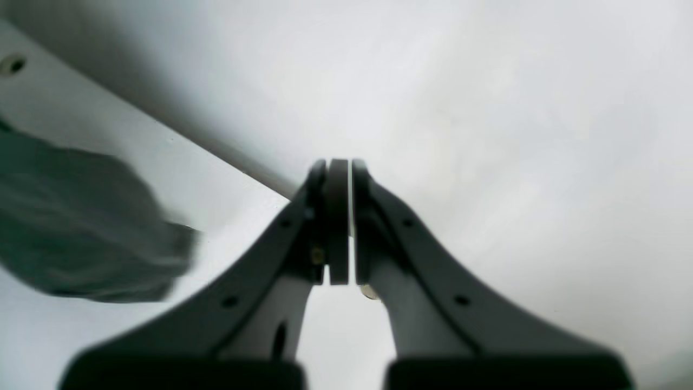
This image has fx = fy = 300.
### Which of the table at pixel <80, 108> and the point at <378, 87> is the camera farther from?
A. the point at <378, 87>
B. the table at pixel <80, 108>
B

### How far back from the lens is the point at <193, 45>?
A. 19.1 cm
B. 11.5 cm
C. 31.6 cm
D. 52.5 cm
D

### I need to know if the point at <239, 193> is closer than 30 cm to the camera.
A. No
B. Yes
A

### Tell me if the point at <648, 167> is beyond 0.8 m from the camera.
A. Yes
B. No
B

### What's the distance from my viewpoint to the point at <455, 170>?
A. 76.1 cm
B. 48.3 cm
B

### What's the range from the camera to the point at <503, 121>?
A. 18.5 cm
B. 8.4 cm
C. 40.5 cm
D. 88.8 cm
C

